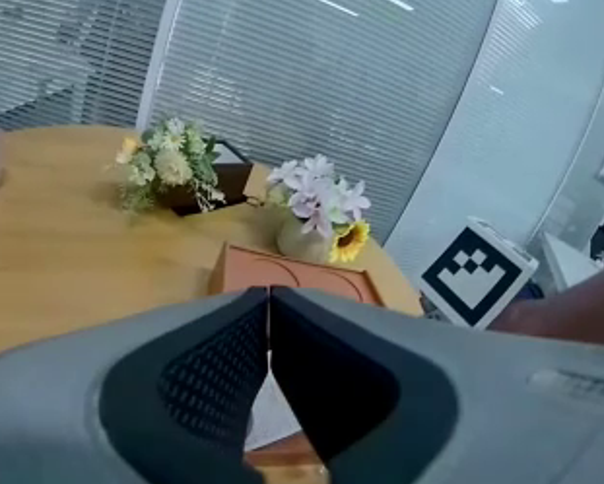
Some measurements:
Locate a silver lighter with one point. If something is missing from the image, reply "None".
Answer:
None
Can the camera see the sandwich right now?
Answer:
no
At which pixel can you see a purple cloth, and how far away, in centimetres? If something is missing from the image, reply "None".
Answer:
None
Locate any container with one point. If something is missing from the image, reply "None".
Answer:
<307, 278>
